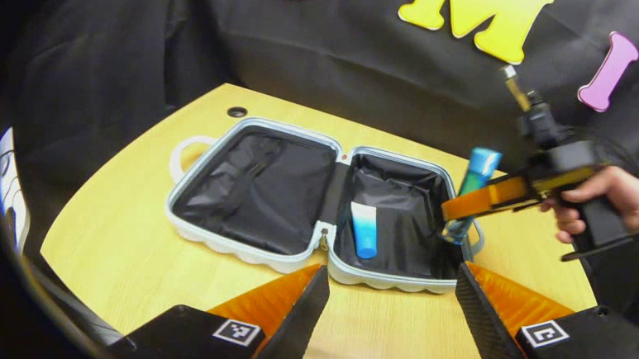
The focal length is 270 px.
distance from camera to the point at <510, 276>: 15 inches.
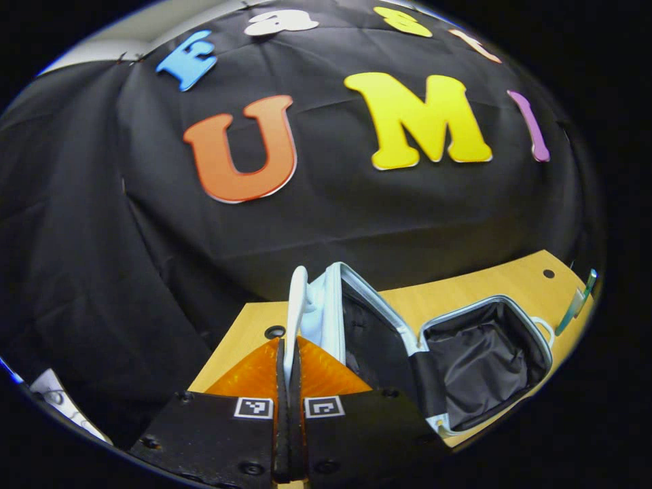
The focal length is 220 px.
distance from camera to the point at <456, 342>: 13 inches.
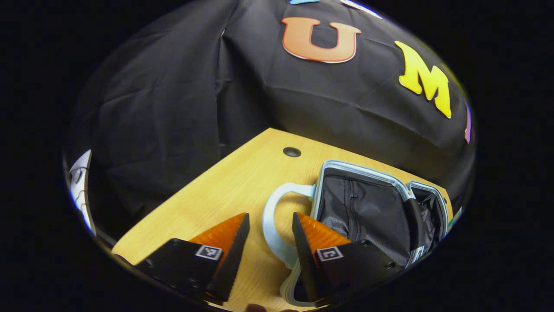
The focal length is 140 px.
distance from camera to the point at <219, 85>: 19 inches.
